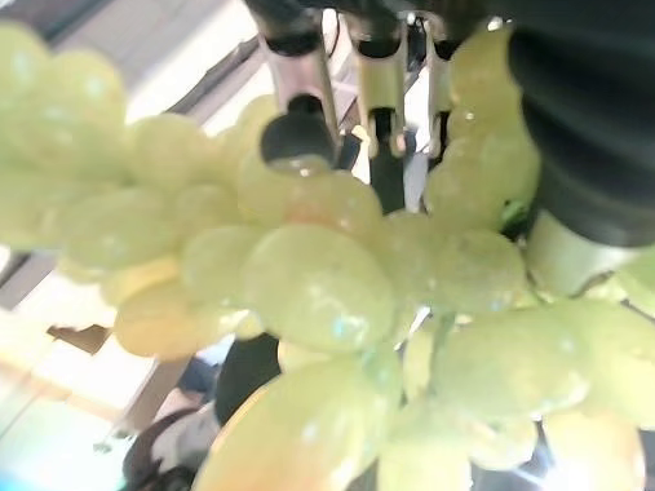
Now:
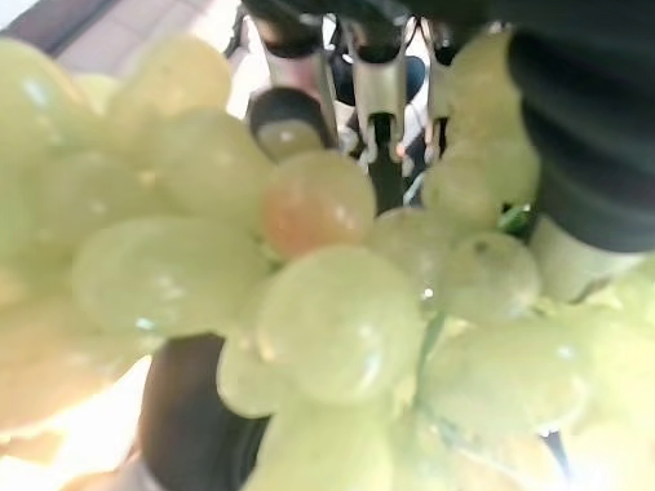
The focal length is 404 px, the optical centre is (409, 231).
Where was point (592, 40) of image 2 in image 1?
on the gripper
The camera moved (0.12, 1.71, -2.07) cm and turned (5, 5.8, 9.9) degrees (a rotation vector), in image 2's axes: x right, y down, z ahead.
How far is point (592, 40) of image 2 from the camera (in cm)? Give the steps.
Same point in image 1: it moves with the camera, so can't triangulate
Depth by eye: about 4.9 cm
